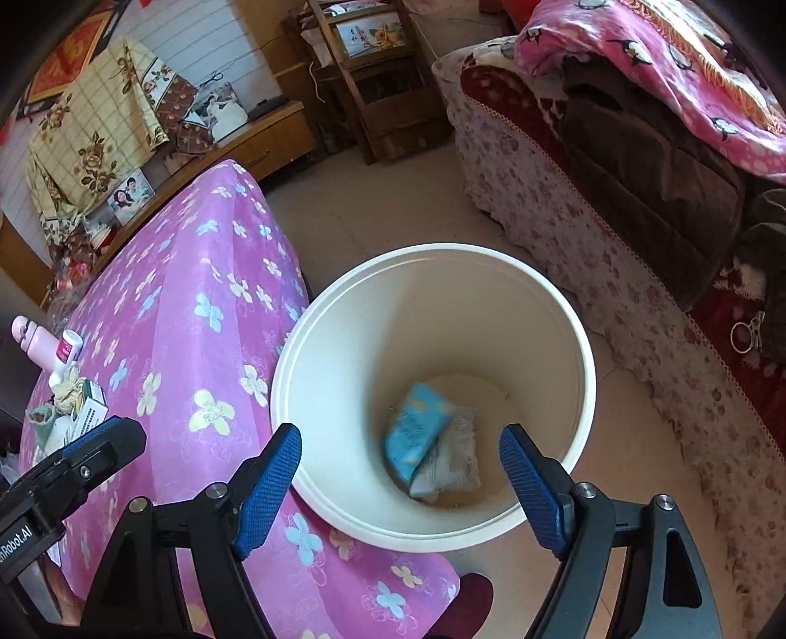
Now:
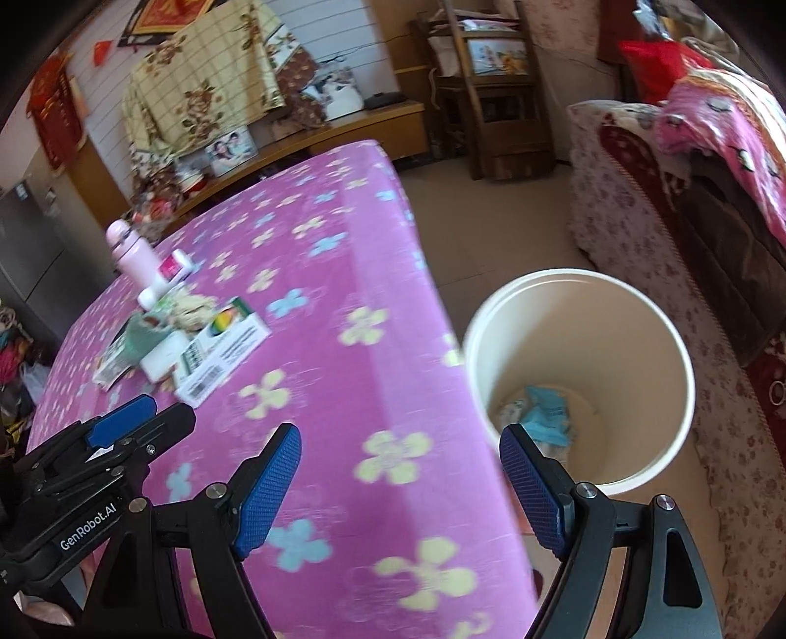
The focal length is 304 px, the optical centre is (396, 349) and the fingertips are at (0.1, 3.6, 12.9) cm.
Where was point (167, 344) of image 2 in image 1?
[55, 431]
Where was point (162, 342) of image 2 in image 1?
[52, 430]
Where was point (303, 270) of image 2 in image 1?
[130, 337]
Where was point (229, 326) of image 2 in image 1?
[79, 410]
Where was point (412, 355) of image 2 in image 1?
[169, 424]
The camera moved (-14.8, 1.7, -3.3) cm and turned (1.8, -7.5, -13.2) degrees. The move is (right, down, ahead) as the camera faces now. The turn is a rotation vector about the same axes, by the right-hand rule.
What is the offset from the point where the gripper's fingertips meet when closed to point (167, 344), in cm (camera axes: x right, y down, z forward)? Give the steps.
Same point in image 1: (55, 431)
Lens distortion: too large to triangulate
Depth: about 24.3 cm
Right of the camera: about -23.1 cm
Down from the camera: about -0.5 cm
Offset = (right, down, depth) - fingertips = (-23.1, -0.5, 24.3) - (0.1, 3.6, 12.9) = (-23.2, -4.1, 11.4) cm
Between the fingers? no
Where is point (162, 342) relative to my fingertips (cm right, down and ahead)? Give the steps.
Same point in image 1: (52, 430)
Lens distortion: too large to triangulate
Depth: about 24.1 cm
Right of the camera: about -23.7 cm
Down from the camera: about -0.7 cm
Offset = (right, down, depth) - fingertips = (-23.7, -0.7, 24.1) - (0.1, 3.6, 12.9) = (-23.8, -4.3, 11.2) cm
Between the fingers? no
